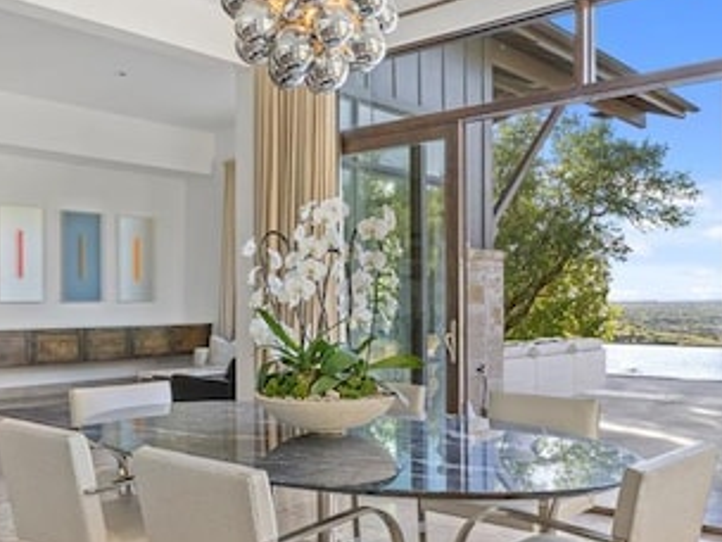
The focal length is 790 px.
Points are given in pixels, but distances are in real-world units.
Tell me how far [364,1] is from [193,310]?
8685 mm

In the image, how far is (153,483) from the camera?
2.05m

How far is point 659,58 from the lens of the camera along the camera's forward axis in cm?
408

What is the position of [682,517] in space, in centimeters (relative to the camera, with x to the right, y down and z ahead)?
(83, 63, 200)

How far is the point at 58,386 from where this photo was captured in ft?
32.3

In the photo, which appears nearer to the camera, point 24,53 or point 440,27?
point 440,27

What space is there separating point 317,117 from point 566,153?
5712mm

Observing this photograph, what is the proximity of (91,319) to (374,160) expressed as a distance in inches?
233

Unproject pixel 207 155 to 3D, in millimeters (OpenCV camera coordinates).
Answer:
(-1976, -1483, 10405)

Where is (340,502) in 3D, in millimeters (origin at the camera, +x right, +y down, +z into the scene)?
(-107, 1274, 4323)

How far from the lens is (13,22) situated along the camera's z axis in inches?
241

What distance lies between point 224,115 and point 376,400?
23.7ft

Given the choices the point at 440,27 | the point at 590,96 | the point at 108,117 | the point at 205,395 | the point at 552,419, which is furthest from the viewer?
the point at 108,117

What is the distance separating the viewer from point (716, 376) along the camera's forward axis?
10130mm

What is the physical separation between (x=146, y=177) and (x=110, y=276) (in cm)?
143

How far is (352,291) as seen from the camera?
2612 mm

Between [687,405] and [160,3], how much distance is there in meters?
6.57

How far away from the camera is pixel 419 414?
11.2 feet

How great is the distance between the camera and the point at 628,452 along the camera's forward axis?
7.79 feet

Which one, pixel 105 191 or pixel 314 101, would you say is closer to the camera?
pixel 314 101

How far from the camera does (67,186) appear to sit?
9.92 metres

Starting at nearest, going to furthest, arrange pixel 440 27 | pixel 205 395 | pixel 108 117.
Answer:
pixel 440 27 < pixel 205 395 < pixel 108 117
